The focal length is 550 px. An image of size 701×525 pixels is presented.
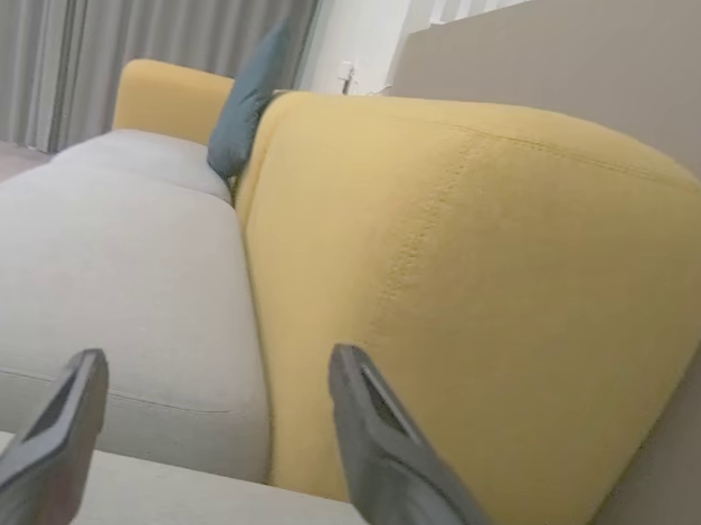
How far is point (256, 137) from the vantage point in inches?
66.89

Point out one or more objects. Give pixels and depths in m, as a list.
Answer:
- yellow backrest (477, 298): 0.475 m

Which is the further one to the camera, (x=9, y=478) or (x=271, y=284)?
(x=271, y=284)

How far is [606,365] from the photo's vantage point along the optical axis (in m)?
0.514

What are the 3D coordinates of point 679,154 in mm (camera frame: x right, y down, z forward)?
(334, -109, 679)

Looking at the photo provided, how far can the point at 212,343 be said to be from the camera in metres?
0.642

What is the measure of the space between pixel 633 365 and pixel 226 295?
506 millimetres

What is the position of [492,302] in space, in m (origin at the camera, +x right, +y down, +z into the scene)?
(0.109, 0.033, 0.478)

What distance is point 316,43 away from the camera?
3.324 metres

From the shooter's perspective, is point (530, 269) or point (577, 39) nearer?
point (530, 269)

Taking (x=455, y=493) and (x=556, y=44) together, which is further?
(x=556, y=44)

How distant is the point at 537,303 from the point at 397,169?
0.161 metres

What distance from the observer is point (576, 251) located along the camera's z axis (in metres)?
0.482

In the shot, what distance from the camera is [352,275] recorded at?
519 mm

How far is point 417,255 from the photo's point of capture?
0.474m

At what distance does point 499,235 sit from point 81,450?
41.8cm

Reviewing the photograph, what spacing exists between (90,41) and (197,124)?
1.250 meters

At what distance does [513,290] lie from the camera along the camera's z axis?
1.570ft
